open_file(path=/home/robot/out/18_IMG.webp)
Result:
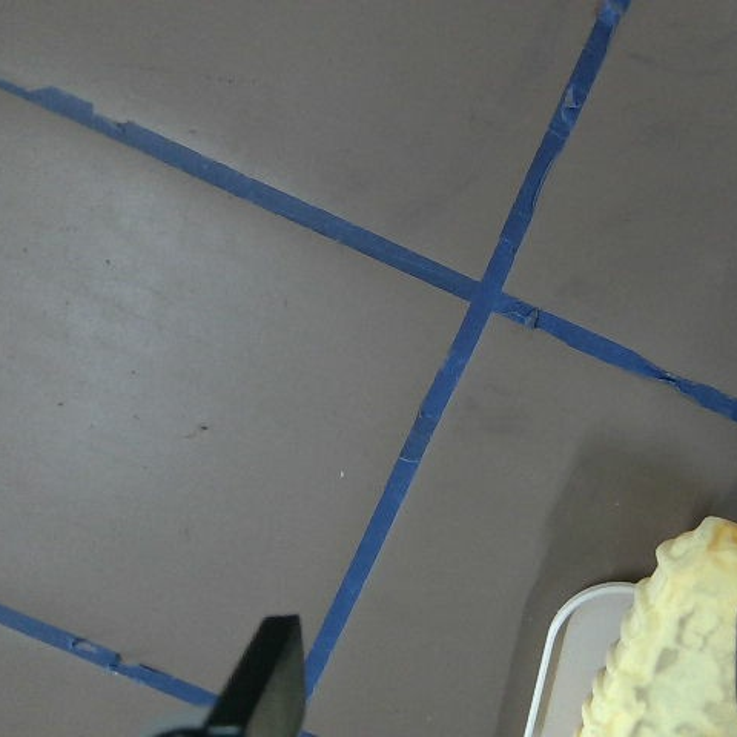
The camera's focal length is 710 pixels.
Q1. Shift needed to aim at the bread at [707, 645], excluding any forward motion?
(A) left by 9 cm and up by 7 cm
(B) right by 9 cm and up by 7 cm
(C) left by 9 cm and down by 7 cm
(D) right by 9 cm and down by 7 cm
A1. D

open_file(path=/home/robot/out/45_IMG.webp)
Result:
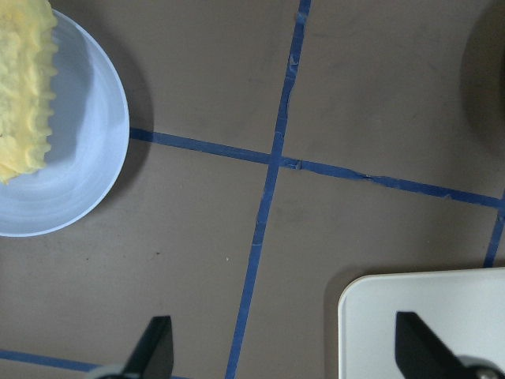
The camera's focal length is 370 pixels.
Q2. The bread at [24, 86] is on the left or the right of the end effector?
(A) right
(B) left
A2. B

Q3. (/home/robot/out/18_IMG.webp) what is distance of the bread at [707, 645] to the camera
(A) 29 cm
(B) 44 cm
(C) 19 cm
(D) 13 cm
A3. A

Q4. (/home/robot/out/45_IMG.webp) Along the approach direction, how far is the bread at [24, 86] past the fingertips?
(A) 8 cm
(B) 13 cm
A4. B

